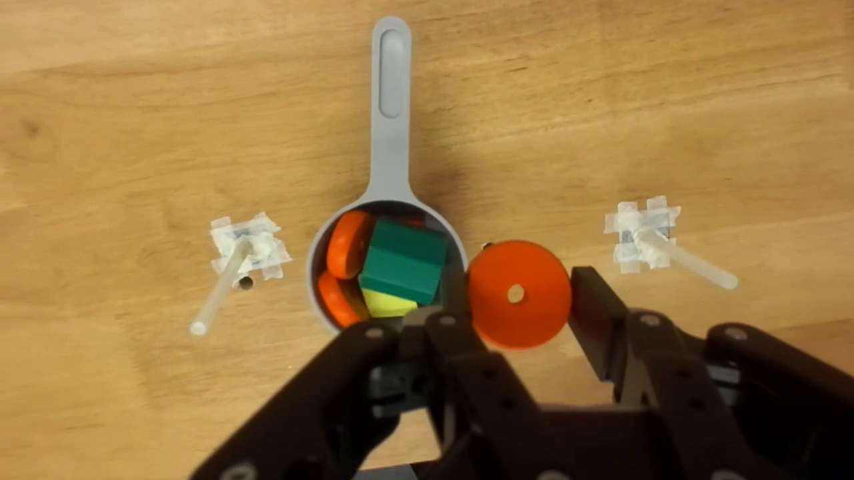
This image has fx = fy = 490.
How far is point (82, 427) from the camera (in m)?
0.340
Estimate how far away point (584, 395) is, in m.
0.347
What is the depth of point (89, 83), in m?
0.285
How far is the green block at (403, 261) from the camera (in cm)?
25.2
